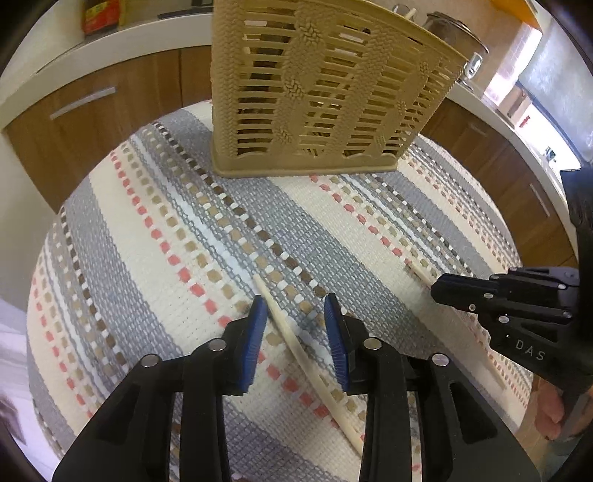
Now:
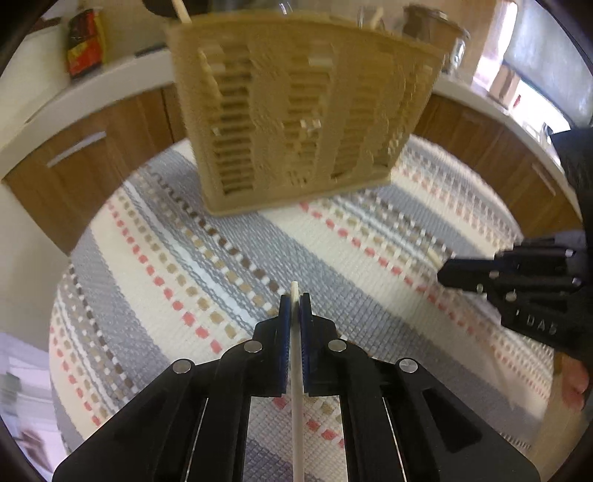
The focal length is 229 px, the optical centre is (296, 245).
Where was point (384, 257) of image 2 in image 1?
[386, 237]
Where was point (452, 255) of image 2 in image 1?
[449, 248]
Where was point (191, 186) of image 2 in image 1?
[201, 146]
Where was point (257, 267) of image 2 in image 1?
[261, 229]
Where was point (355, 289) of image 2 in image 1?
[358, 263]
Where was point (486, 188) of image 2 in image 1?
[484, 195]
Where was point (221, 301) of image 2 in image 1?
[221, 259]
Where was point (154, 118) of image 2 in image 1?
[167, 80]
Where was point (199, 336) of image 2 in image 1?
[193, 294]
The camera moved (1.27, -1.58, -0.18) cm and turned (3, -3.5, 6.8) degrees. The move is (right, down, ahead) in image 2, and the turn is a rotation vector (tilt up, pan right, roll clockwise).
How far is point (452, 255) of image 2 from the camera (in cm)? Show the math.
Same point in image 1: (449, 248)
Lens distortion: too large to triangulate
Depth ≈ 17.8 cm
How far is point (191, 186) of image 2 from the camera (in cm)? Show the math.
Same point in image 1: (201, 146)
Lens distortion: too large to triangulate
Depth ≈ 19.0 cm
